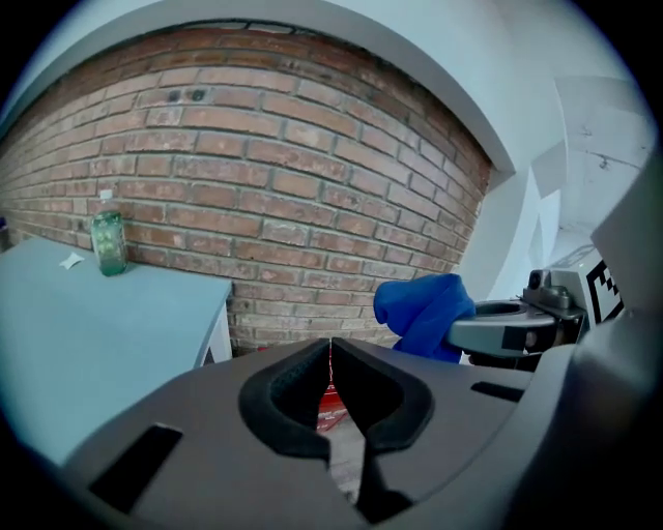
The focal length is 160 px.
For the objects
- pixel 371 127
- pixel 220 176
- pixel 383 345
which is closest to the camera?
pixel 220 176

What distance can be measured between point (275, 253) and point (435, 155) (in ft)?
1.943

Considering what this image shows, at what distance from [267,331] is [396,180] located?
2.062 ft

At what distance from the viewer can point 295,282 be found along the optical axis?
44.2 centimetres

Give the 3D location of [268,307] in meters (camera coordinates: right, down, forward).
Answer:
(-0.194, 0.136, 0.450)

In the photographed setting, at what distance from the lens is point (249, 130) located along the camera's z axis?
10.33 inches

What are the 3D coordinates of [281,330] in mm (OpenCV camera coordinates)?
(-176, 231, 500)

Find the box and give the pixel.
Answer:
(327, 405)

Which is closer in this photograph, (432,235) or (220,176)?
(220,176)

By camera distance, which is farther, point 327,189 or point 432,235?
point 432,235

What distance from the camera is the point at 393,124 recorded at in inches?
13.20

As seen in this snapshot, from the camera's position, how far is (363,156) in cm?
35.6

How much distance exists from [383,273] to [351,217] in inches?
9.11

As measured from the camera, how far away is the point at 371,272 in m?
0.507

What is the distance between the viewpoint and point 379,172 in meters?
0.384

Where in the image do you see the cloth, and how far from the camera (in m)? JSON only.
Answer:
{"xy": [425, 312], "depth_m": 0.127}

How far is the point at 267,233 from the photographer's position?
36.7 centimetres

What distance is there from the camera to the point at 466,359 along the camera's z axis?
0.637m

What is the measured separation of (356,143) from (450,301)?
1.335 ft
